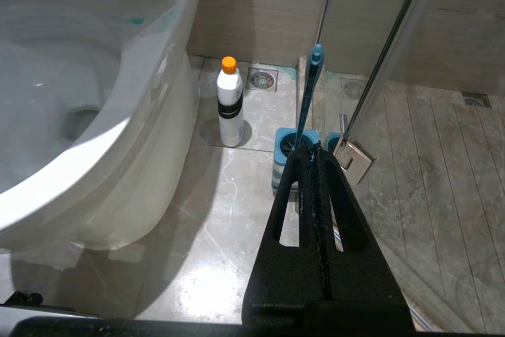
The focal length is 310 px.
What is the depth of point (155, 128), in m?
0.616
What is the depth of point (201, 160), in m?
0.838
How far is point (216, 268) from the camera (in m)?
0.710
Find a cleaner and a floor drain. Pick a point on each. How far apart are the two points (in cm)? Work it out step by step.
Cleaner: at (229, 84), depth ≈ 69.8 cm
Floor drain: at (261, 77), depth ≈ 101.0 cm
Gap across the image ≈ 12.4 cm
Depth gap = 101.0 − 69.8 = 31.2 cm
Total distance = √(gap across the image² + depth gap²) = √(12.4² + 31.2²) = 33.6 cm
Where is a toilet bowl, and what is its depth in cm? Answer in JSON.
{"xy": [88, 96], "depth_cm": 62.5}
